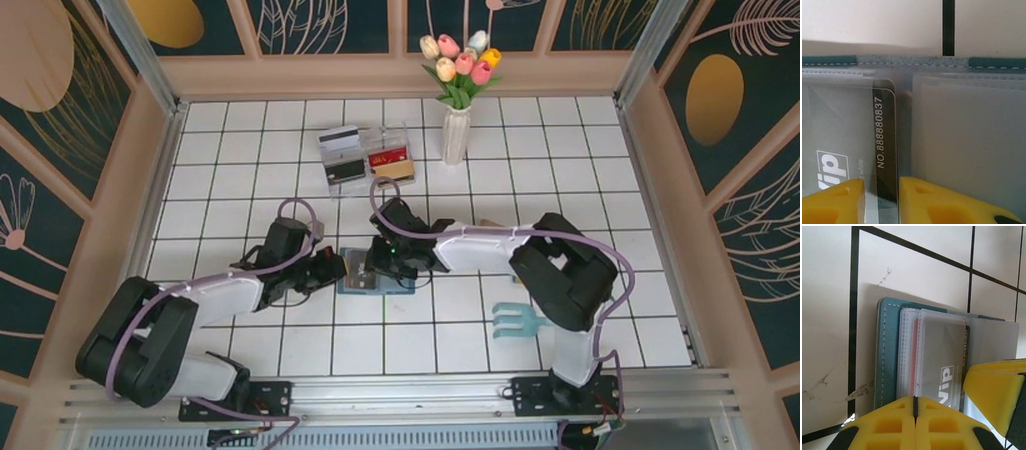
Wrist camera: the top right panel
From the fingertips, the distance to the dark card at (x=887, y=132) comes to 2.3 centimetres.
